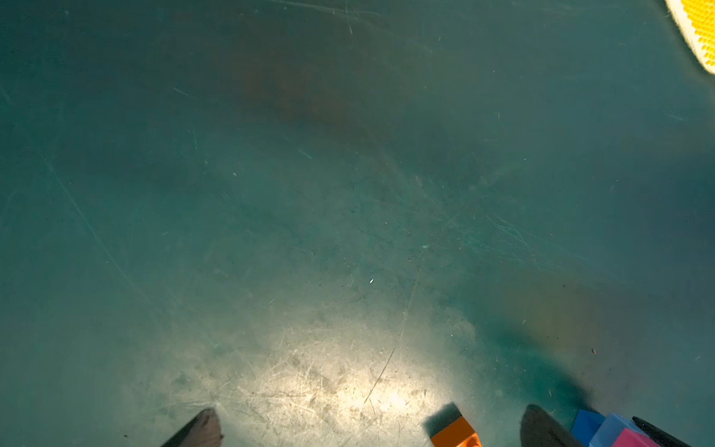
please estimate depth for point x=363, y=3 about 0.19 m
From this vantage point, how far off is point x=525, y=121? about 0.22 m
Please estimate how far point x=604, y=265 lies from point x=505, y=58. about 0.19 m
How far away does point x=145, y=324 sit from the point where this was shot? about 0.18 m
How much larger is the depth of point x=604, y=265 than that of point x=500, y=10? about 0.04 m
